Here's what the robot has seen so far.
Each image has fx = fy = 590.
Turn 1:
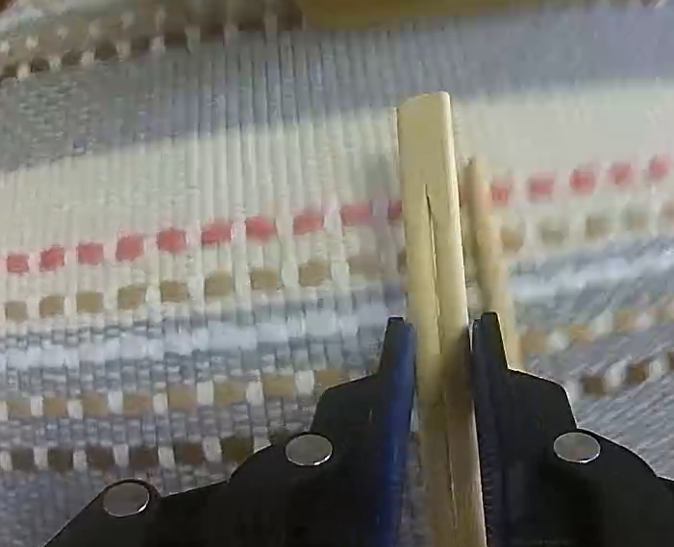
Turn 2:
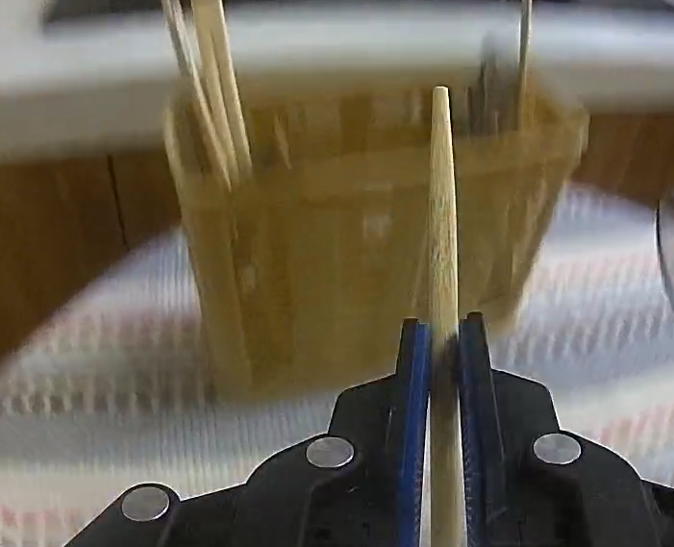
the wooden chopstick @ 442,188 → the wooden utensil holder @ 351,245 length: 10.0 centimetres
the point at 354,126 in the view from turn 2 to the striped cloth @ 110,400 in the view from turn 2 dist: 19.5 centimetres
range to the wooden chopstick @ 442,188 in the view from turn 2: 14.5 centimetres
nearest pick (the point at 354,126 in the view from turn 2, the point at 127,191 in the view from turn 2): the point at 354,126 in the view from turn 2
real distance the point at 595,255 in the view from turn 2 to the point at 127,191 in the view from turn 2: 33.5 centimetres
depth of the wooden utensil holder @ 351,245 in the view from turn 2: 24.2 centimetres
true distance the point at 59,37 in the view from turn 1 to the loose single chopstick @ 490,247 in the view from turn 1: 16.3 centimetres
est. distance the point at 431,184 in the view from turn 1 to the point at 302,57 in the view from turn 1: 6.2 centimetres
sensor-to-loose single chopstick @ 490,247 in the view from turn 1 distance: 14.5 centimetres
